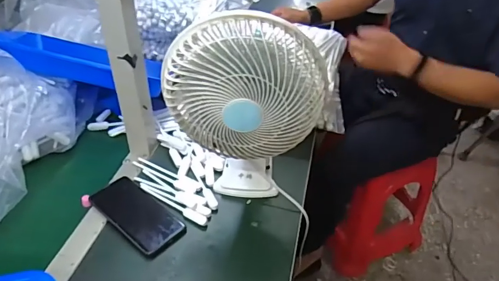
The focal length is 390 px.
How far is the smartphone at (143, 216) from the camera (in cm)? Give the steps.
Opposite edges: (105, 186), (169, 243)
Physical size parallel to the image plane ≈ 13.6 cm
Size in pixels = sqrt((169 - 105)^2 + (243 - 186)^2) = 86 px
Distance from the camera = focal length * physical size / size in pixels = 390 * 13.6 / 86 = 61.7 cm
